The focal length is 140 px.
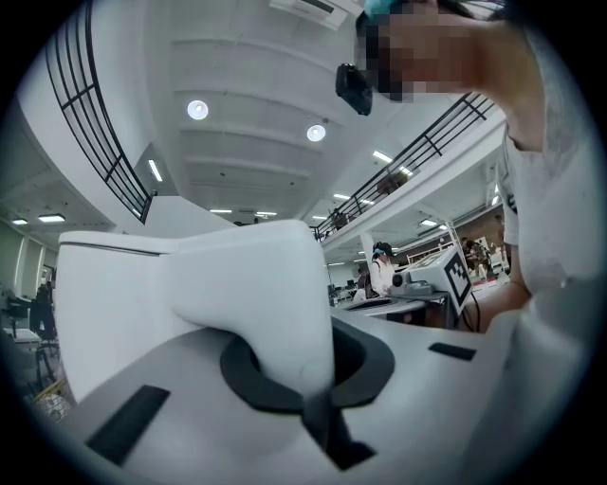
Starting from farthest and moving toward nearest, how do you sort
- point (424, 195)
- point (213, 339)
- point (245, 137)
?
1. point (245, 137)
2. point (424, 195)
3. point (213, 339)

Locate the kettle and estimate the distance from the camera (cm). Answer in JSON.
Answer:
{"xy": [189, 283], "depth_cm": 6.6}

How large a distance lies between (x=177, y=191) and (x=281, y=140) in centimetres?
372.7

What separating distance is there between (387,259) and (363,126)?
3.838 metres

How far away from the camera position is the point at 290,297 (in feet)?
0.205

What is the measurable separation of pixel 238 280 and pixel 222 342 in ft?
0.122

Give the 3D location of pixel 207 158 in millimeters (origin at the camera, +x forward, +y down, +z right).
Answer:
(3707, -2632, -3052)

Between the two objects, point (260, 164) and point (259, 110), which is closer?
point (259, 110)

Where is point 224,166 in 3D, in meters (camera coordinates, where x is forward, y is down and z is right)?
(4.155, -2.518, -2.642)

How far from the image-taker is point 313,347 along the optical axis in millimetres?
61

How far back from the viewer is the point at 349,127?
3.288 meters

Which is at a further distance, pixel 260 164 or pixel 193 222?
pixel 260 164

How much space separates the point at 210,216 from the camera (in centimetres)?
311.5

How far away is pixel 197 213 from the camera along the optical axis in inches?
117.61

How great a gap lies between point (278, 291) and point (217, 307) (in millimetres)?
35

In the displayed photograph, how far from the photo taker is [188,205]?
294.3 centimetres

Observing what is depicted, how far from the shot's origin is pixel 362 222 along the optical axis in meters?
3.671

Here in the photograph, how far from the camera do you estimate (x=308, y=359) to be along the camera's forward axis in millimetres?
60
